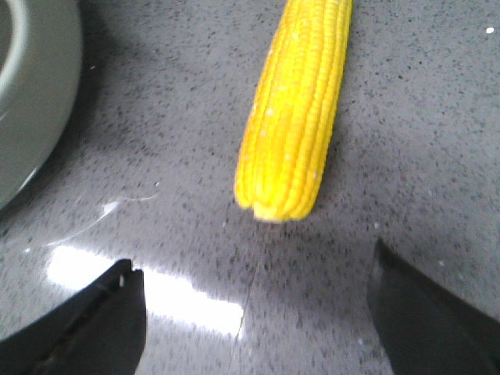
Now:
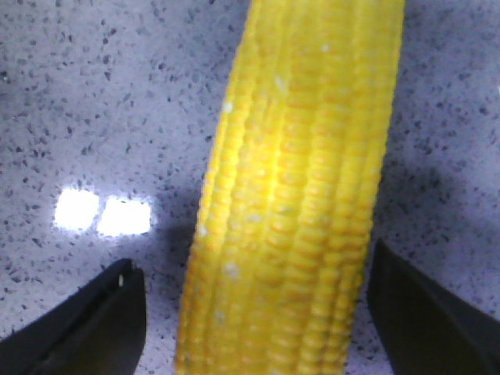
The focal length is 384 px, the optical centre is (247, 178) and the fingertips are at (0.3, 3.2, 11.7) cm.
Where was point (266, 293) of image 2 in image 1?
[285, 120]
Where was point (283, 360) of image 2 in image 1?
[291, 150]
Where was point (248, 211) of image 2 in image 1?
[278, 87]
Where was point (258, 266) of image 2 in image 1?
[282, 108]
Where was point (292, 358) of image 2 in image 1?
[296, 149]
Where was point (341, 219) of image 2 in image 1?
[319, 87]
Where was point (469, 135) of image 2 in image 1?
[393, 89]
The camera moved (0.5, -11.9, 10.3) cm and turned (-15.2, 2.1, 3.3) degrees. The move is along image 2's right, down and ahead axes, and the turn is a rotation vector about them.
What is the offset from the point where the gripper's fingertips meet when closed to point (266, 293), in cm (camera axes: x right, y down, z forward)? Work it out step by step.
Same point in image 1: (285, 120)
Lens distortion: small
Without the rotation = (285, 120) rotated by (15.2, -2.1, -3.3) degrees = (266, 7)
Disparity in y = 7 - 293 = -286 px
Pixels from centre = 7 - 178 = -171 px
Depth = (focal length × move down - pixels from centre × move ahead) / disparity = (384 × (-11.9) - (-171) × 10.3) / (-286) = (-4569.6 - (-1761.3)) / (-286) = -2808.3 / (-286) = 9.8 cm
Right of the camera = (x - centre x) × depth / focal length = (266 - 247) × 9.8 / 384 = 0.5 cm
Down from the camera = (y - centre y) × depth / focal length = (293 - 178) × 9.8 / 384 = 2.9 cm
From the fingertips = (right, down, depth) - fingertips = (0.5, 2.9, 9.8) - (0.3, 3.2, 11.7) = (0.2, -0.3, -1.9) cm
Would closing now pinch that exact spot? yes
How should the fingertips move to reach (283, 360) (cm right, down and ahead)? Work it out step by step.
Same point in image 1: (291, 150)
Lens distortion: small
Without the rotation = (291, 150) rotated by (15.2, -2.1, -3.3) degrees = (274, 41)
Disparity in y = 41 - 360 = -319 px
Pixels from centre = 41 - 178 = -137 px
Depth = (focal length × move down - pixels from centre × move ahead) / disparity = (384 × (-11.9) - (-137) × 10.3) / (-319) = (-4569.6 - (-1411.1)) / (-319) = -3158.5 / (-319) = 9.9 cm
Right of the camera = (x - centre x) × depth / focal length = (283 - 247) × 9.9 / 384 = 0.9 cm
Down from the camera = (y - centre y) × depth / focal length = (360 - 178) × 9.9 / 384 = 4.7 cm
From the fingertips = (right, down, depth) - fingertips = (0.9, 4.7, 9.9) - (0.3, 3.2, 11.7) = (0.6, 1.5, -1.8) cm
Would closing now pinch that exact spot? yes
